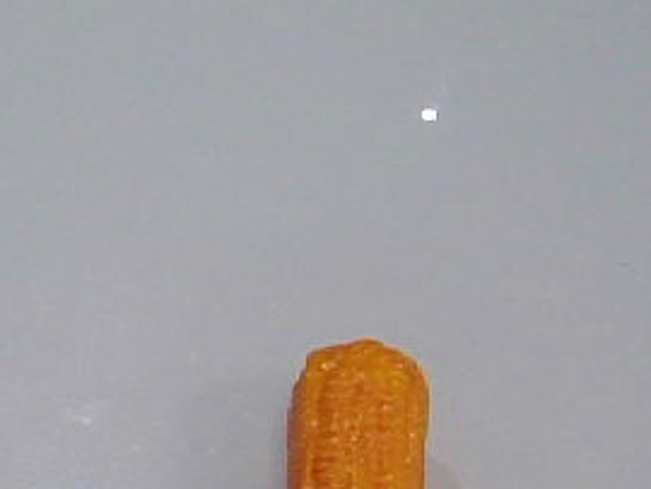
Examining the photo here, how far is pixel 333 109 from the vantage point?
553mm

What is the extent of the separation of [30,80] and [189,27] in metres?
0.085

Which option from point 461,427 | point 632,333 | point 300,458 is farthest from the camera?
point 632,333

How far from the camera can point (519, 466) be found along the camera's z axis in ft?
1.333

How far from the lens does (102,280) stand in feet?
1.555

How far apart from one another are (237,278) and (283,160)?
2.96 inches

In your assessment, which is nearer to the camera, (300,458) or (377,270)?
(300,458)

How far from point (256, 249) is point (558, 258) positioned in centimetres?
12.1

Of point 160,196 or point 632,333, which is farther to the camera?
point 160,196

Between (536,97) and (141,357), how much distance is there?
22.7 cm

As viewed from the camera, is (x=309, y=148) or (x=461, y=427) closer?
(x=461, y=427)

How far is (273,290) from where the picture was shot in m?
0.469

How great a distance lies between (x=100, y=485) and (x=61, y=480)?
1.4 centimetres

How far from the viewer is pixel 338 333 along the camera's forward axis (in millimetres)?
452

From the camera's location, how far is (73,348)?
447 mm

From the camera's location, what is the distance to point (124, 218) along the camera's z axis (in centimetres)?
50.2

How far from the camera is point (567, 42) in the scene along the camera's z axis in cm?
58.6

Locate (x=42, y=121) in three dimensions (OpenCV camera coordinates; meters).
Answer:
(-0.131, -0.057, 0.551)

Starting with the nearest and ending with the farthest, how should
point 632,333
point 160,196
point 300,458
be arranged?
1. point 300,458
2. point 632,333
3. point 160,196

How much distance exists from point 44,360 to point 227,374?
71mm

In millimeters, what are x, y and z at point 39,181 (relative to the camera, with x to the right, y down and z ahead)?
(-125, -28, 520)

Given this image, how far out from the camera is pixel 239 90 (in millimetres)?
565

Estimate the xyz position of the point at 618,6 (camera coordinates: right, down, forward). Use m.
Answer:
(0.143, -0.116, 0.607)
